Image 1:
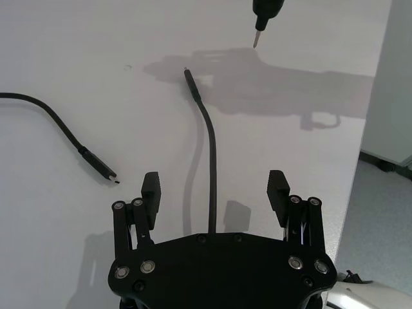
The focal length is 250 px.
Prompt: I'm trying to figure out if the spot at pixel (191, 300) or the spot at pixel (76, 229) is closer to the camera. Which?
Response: the spot at pixel (191, 300)

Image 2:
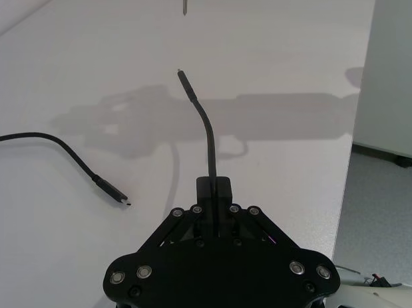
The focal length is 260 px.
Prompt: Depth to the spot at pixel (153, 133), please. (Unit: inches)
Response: 10.2 inches

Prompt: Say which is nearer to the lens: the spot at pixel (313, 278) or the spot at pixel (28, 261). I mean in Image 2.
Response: the spot at pixel (313, 278)

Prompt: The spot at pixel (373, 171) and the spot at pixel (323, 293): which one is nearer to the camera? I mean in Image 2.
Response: the spot at pixel (323, 293)

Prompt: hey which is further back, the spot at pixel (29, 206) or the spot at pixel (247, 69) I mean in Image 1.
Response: the spot at pixel (247, 69)

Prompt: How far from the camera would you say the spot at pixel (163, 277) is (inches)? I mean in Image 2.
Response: 3.8 inches

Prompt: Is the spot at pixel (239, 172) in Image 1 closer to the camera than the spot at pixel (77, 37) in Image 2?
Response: yep

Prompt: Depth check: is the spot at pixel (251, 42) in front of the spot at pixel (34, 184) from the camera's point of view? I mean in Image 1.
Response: nope

